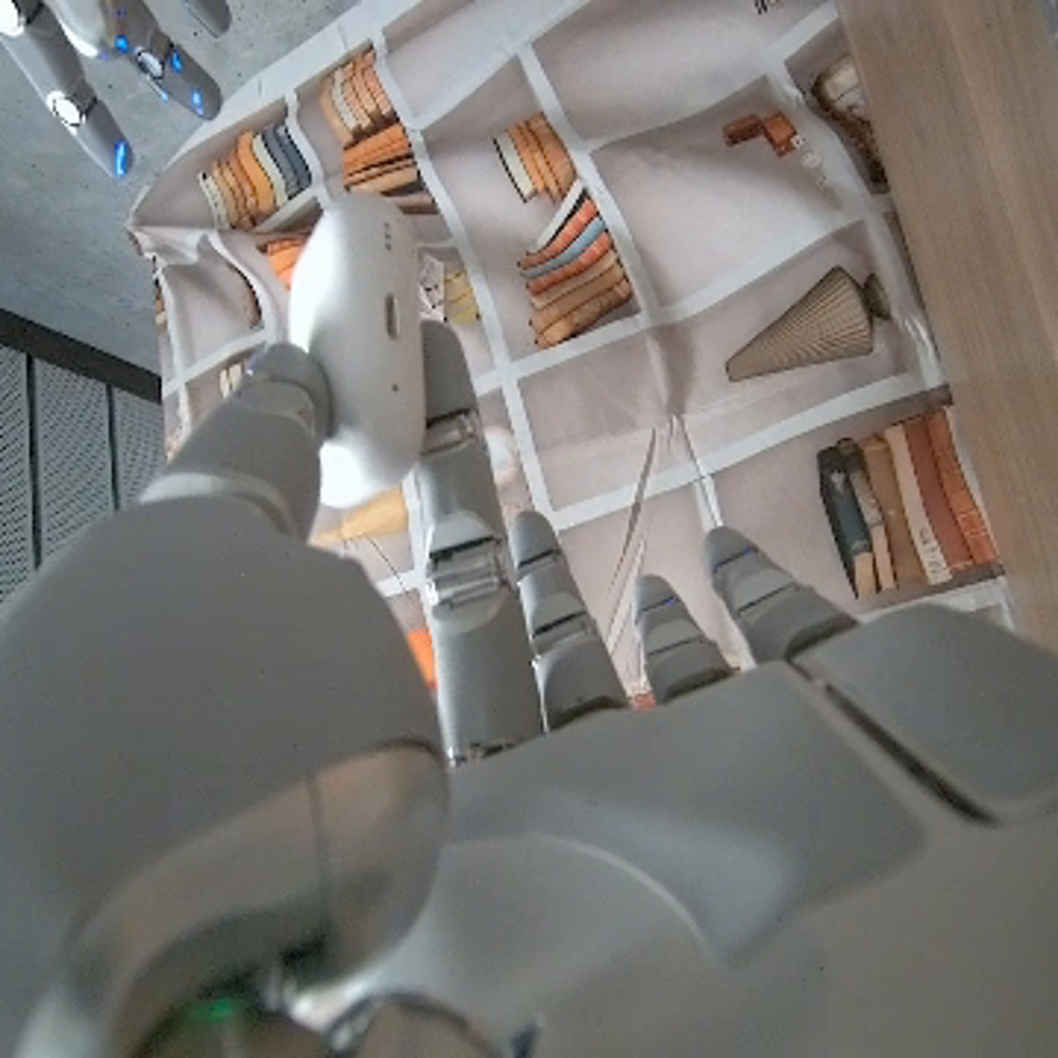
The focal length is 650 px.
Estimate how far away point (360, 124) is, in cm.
82.5
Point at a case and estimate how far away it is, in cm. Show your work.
Position in the image: (351, 339)
Edge pixels: (347, 195), (366, 500)
Size in pixels = √((366 − 347)² + (500 − 195)²) = 306 px
True size ≈ 6.0 cm
Distance = focal length × true size ÷ size in pixels = 650 × 6.0 ÷ 306 = 12.7 cm
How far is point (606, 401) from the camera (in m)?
0.642
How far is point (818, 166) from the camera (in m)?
0.591
